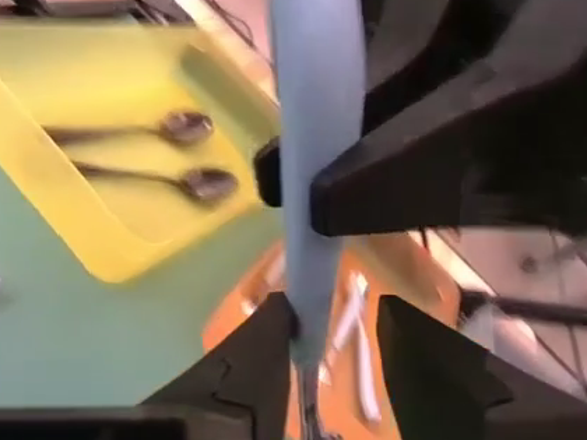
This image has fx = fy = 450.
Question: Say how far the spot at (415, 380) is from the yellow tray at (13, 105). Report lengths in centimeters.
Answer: 29.4cm

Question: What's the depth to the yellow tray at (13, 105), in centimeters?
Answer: 27.8cm

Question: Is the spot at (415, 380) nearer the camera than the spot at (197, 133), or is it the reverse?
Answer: The spot at (415, 380)

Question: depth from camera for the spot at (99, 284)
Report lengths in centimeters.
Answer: 30.7cm

